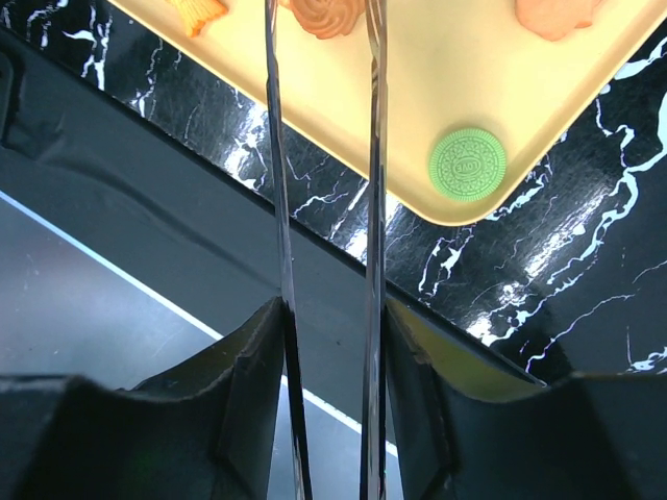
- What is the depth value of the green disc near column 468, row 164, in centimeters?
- Looks like 24.4 cm.
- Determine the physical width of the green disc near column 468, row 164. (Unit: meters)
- Just about 0.045 m.
